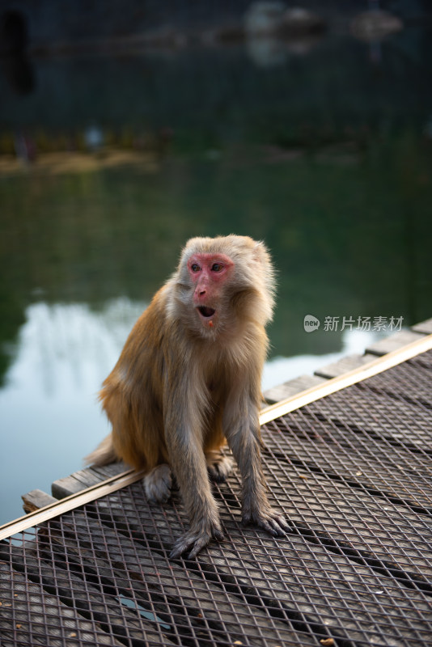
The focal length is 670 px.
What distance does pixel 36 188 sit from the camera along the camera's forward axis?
1147cm

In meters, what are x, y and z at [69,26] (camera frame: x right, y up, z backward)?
(-9.07, 18.48, -41.66)

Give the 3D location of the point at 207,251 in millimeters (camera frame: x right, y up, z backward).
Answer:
(-33, 274, -2566)

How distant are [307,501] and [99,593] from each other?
3.04 feet

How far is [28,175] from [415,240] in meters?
8.00

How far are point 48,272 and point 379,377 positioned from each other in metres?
4.79

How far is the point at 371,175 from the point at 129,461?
796cm

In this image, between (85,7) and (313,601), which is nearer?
(313,601)

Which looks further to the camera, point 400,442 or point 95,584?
point 400,442

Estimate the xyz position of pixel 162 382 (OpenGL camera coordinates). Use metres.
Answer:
(-0.22, -0.24, -2.79)

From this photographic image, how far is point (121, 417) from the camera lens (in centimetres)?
299

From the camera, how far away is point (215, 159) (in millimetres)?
12195

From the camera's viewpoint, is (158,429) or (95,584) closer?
(95,584)

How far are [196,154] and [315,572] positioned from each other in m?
11.2

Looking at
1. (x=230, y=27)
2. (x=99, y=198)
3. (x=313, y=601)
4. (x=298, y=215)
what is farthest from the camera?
(x=230, y=27)

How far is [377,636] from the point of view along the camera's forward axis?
6.75ft

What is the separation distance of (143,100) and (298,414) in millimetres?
19338

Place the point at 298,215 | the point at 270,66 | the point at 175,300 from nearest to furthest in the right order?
the point at 175,300 < the point at 298,215 < the point at 270,66

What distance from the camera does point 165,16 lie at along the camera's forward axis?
4081 centimetres

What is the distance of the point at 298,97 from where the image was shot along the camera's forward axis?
18.5 meters

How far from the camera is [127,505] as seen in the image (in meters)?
2.84

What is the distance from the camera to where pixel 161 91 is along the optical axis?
22.8m

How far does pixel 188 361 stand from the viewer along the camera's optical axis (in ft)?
8.64
